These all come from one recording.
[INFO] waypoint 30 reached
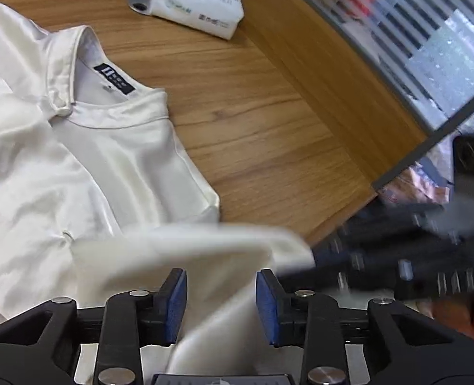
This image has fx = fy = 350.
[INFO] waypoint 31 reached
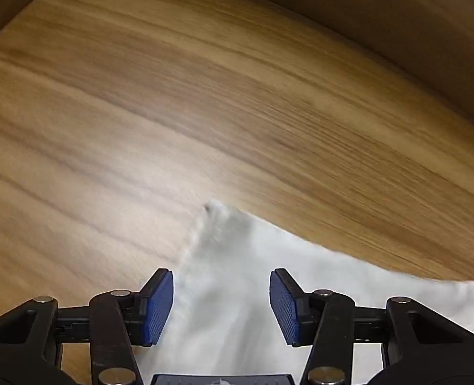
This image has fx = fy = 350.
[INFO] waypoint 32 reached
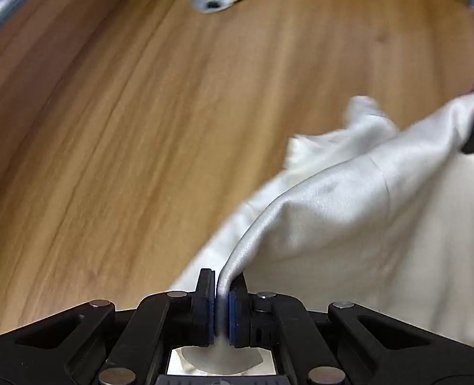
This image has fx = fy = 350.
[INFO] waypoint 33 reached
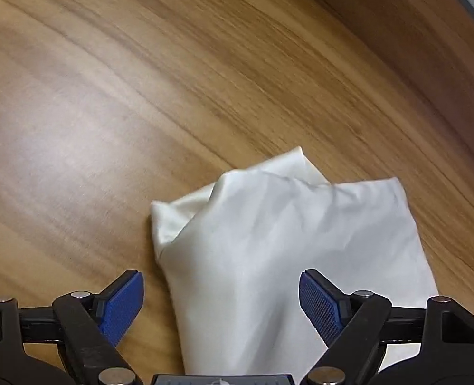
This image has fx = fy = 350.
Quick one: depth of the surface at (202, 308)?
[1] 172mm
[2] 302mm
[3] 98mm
1
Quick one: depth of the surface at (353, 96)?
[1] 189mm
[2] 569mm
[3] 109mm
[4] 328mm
4
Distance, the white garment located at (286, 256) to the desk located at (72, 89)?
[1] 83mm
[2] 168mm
2
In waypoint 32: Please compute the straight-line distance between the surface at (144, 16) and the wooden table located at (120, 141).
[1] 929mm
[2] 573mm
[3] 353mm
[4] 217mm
4
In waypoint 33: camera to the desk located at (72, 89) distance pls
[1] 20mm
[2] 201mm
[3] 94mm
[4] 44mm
2
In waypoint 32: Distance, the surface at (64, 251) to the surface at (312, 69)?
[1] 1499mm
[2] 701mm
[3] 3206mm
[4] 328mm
4
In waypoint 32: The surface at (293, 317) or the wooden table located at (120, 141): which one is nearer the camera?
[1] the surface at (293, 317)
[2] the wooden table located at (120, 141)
1
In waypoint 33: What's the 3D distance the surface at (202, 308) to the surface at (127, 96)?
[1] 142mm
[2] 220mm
1
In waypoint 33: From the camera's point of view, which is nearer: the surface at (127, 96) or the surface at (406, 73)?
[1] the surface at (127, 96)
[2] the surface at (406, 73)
1
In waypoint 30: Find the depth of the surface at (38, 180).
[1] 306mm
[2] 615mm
1
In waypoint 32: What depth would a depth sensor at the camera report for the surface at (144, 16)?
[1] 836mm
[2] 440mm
2
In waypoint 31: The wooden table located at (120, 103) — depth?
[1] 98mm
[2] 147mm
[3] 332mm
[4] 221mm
4
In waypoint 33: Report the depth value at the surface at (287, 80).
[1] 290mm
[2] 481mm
1
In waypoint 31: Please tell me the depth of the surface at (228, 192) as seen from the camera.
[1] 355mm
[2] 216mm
2
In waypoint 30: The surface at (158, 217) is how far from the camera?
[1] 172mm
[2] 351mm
2
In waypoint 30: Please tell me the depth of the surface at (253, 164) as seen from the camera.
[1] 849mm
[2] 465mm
2
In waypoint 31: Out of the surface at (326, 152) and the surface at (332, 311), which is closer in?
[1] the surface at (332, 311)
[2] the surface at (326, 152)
1
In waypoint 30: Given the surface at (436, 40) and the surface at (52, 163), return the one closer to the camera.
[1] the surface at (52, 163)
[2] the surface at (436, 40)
1
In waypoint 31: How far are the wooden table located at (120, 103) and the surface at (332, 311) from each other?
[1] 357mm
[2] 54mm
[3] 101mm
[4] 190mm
4
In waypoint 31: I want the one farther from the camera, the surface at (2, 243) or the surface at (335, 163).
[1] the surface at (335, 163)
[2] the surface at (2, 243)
1
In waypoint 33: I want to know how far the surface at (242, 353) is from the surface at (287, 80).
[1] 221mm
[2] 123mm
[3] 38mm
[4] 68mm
1
